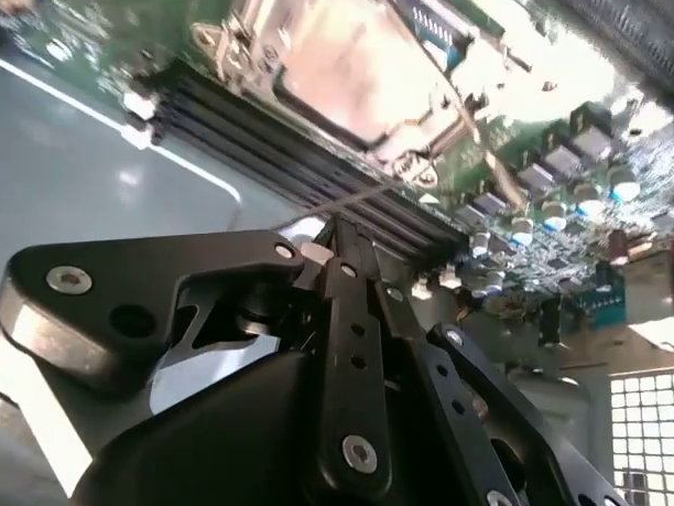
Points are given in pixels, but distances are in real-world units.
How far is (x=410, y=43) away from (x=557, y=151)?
0.058 m

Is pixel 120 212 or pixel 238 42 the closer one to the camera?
pixel 238 42

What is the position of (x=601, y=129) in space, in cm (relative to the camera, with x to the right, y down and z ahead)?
(7.8, -3.6, 12.8)

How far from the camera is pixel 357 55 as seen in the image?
0.416 feet

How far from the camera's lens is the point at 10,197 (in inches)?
6.26

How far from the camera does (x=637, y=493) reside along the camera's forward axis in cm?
16.4

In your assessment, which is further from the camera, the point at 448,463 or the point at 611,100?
the point at 611,100

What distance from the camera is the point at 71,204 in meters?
0.168

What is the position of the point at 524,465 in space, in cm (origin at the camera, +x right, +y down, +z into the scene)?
(4.0, 4.5, 9.2)

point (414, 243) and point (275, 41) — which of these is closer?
point (275, 41)

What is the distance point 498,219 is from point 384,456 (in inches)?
5.42

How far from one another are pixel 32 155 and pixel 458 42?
161 mm

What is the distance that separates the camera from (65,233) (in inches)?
6.46

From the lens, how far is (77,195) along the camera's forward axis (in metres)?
0.170

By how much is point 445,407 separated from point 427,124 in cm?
9.5

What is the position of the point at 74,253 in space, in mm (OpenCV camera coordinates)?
(-45, 0, 74)

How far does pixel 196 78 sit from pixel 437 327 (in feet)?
0.402

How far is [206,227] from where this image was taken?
0.626 feet

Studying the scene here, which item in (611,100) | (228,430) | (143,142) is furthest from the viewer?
(143,142)

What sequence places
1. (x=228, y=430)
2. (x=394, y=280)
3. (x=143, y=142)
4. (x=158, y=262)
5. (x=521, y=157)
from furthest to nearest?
(x=394, y=280) > (x=143, y=142) > (x=521, y=157) > (x=158, y=262) > (x=228, y=430)

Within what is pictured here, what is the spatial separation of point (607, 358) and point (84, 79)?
0.844 ft

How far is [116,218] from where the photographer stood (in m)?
0.174

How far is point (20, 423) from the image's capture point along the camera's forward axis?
2.97 inches
